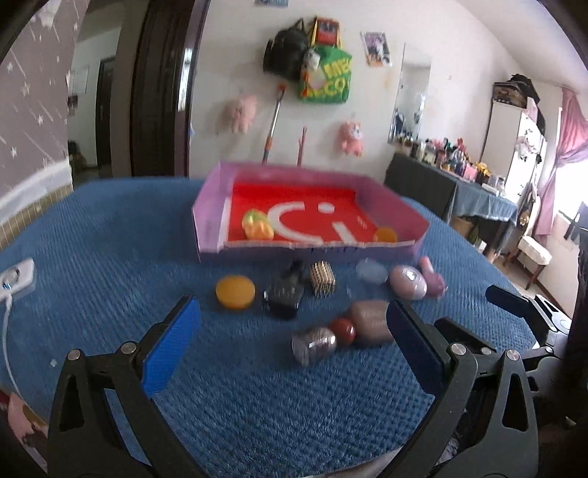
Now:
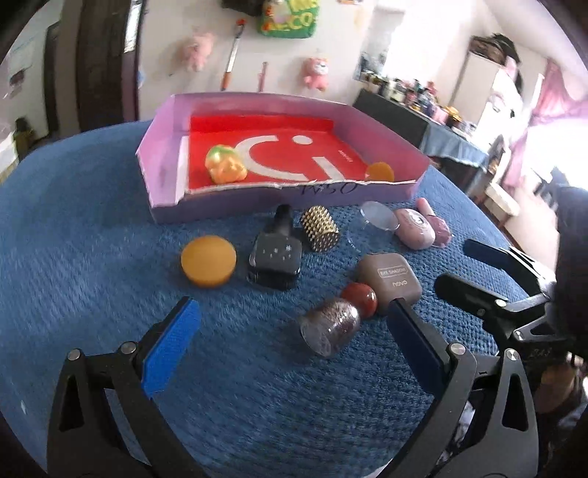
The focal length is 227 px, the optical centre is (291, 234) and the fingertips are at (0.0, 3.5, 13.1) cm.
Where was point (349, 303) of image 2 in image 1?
[330, 331]
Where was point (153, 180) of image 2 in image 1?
[201, 231]
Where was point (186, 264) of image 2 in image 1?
[219, 293]
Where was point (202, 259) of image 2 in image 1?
[231, 290]
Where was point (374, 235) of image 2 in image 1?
[371, 287]
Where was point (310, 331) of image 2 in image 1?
[297, 346]
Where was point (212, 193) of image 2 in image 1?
[244, 248]
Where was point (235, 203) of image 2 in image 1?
[260, 255]
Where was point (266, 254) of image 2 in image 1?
[276, 291]
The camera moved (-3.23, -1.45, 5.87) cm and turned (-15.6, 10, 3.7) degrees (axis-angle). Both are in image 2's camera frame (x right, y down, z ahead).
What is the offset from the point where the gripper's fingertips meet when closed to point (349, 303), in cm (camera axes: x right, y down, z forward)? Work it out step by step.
In image 1: (330, 331)
Lens distortion: small
With the camera's turn undone = (330, 331) rotated by (15.6, -10, -3.7) degrees = (292, 262)
Disparity in x = 292 − 349 = -57 px
Pixels from centre = 292 − 291 = 1 px
Depth = (focal length × move right − pixels from centre × move ahead) / disparity = (227 × (-3.23) − 1 × 5.87) / (-57) = (-733.21 − 5.87) / (-57) = -739.08 / (-57) = 13.0 cm
Right of the camera ≈ 3.5 cm
Down from the camera ≈ 4.2 cm
From the fingertips = (right, down, depth) − fingertips = (3.5, 4.2, 13.0) − (0.0, 3.5, 13.1) = (3.5, 0.7, -0.1) cm
Between the fingers? maybe
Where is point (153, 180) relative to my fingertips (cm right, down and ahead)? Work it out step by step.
In image 1: (201, 231)
Lens distortion: too large to triangulate
Depth by eye ≈ 16.8 cm
Right of the camera ≈ -12.1 cm
Down from the camera ≈ -4.7 cm
From the fingertips = (right, down, depth) − fingertips = (-12.1, -4.7, 16.8) − (0.0, 3.5, 13.1) = (-12.1, -8.2, 3.7) cm
Between the fingers? no
